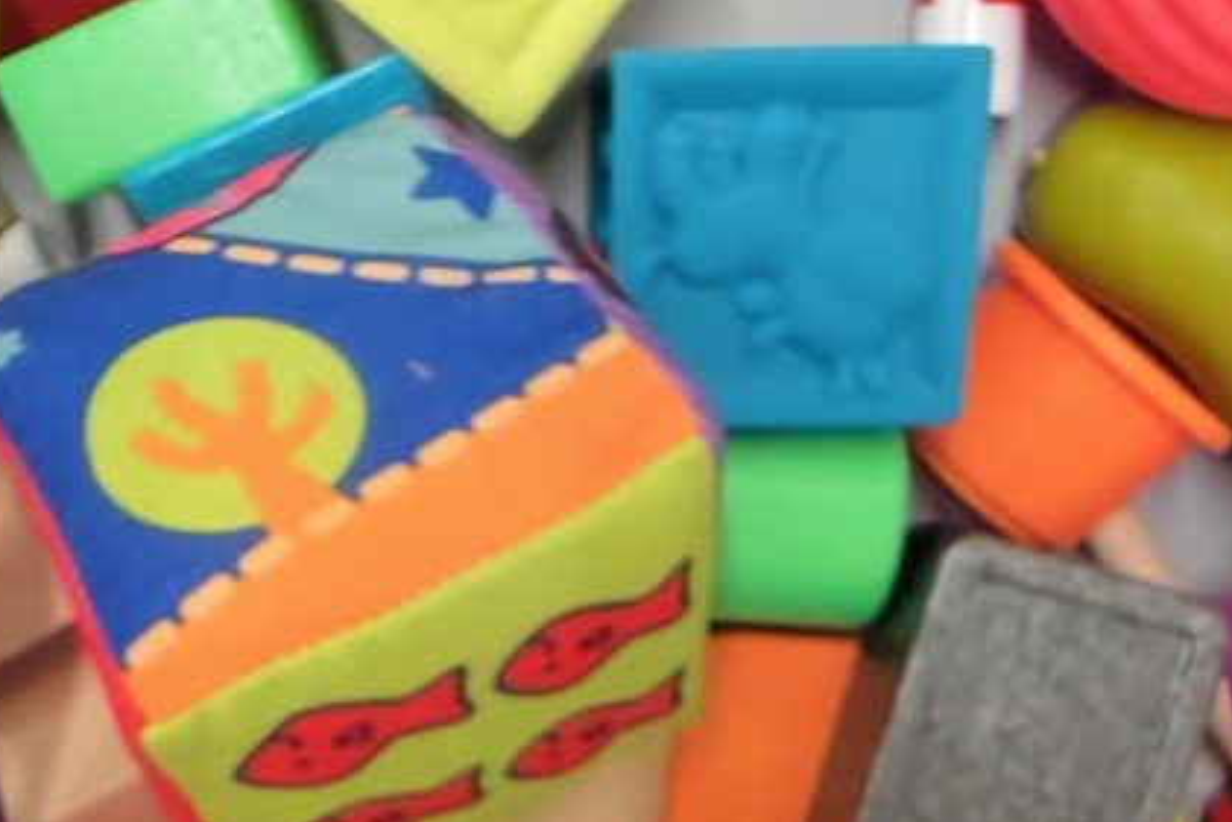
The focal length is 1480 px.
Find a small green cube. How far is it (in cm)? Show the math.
Position in the image: (200, 54)
Opposite edges: (22, 139), (298, 3)
Apparent size = √((298 - 22)² + (139 - 3)²) = 308 px
True size ≈ 4.7 cm
Distance from the camera = focal length × true size / apparent size = 1480 × 4.7 / 308 = 22.6 cm
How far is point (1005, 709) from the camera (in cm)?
24.8
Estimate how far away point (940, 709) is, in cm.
24.8
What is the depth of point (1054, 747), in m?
0.248
